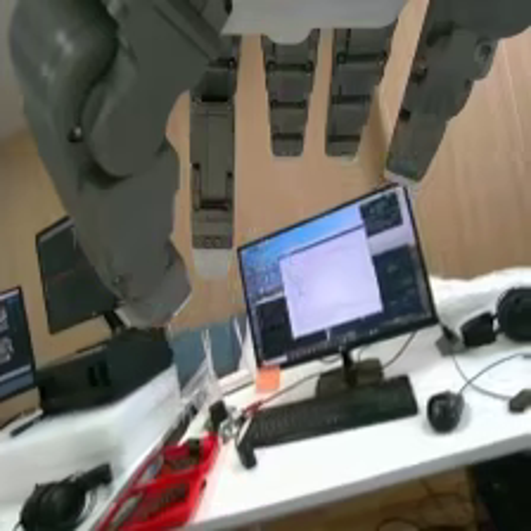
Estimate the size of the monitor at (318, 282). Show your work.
Actual span: about 52.3 cm
Endpoints: (248, 302), (420, 254)
Apparent span = sqrt((420 - 248)^2 + (302 - 254)^2) = 179 px
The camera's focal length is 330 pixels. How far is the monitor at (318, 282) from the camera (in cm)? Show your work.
Distance = focal length * actual span / apparent span = 330 * 52.3 / 179 = 96.4 cm
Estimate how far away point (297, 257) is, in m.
1.019
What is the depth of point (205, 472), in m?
0.756
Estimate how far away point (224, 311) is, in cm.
281.8
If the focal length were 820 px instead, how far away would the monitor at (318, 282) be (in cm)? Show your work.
Distance = focal length * actual span / apparent span = 820 * 52.3 / 179 = 239.6 cm
